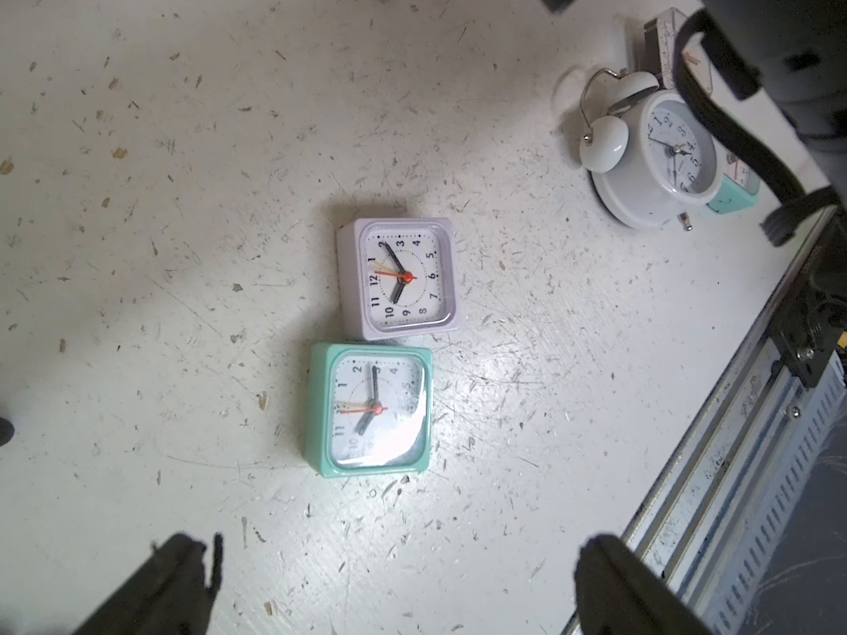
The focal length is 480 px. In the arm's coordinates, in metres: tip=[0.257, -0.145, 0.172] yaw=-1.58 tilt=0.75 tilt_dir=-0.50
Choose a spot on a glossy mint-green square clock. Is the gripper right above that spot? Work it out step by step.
Glossy mint-green square clock: pixel (371, 382)
Spot straight below the gripper: (265, 450)
Error right in the picture ≈ 0.045 m
Error up in the picture ≈ 0.031 m
Picture right, in the arm's axes = (cos(yaw), sin(yaw)) = (cos(-1.58), sin(-1.58)) = (-0.009, -1.000)
Picture up, in the arm's axes = (-sin(yaw), cos(yaw)) = (1.000, -0.009)
Move = error right × picture right + error up × picture up = 0.045 × (-0.009, -1.000) + 0.031 × (1.000, -0.009) = (0.031, -0.045) m
Target = tip + move = (0.257, -0.145) + (0.031, -0.045) = (0.288, -0.190) m
Length of the move = √(0.031² + (-0.045)²) = 0.055 m
Lined up (within 0.02 m)? 0.055 ≥ 0.02, so no
